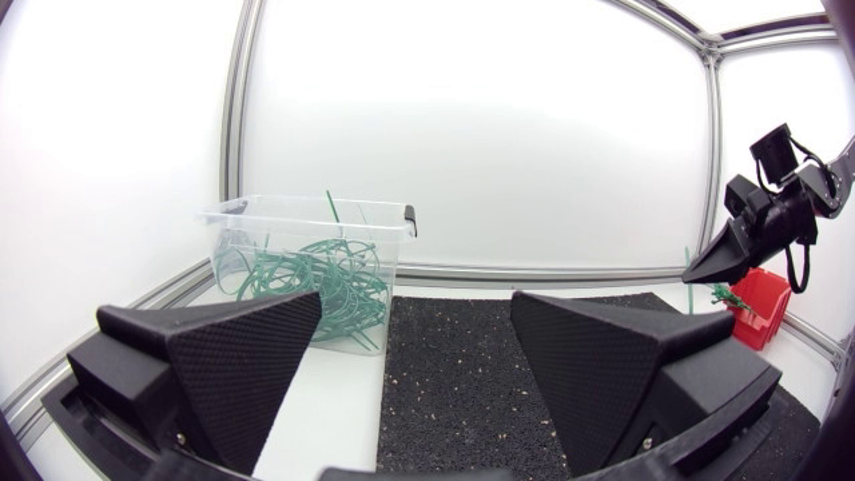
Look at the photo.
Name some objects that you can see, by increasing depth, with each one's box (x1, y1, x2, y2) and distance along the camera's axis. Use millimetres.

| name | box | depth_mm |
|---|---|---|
| black speckled mat | [377, 293, 818, 480] | 290 |
| clear plastic bin | [202, 195, 417, 355] | 316 |
| green cable | [214, 234, 390, 351] | 333 |

